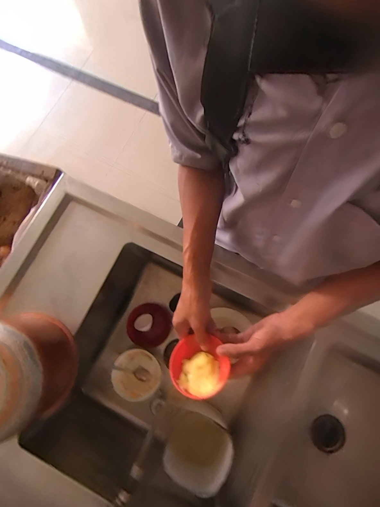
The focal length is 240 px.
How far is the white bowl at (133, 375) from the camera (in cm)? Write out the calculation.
Endpoints: (136, 348), (136, 402)
Actual size ≈ 17.3 cm
Size in pixels = 402 - 348 = 54 px
Distance from the camera = focal length · actual size / size in pixels = 240 · 17.3 / 54 = 76.9 cm
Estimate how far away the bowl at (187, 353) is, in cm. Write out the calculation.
Endpoints: (193, 334), (193, 399)
Actual size ≈ 11.8 cm
Size in pixels = 399 - 334 = 65 px
Distance from the camera = focal length · actual size / size in pixels = 240 · 11.8 / 65 = 43.6 cm
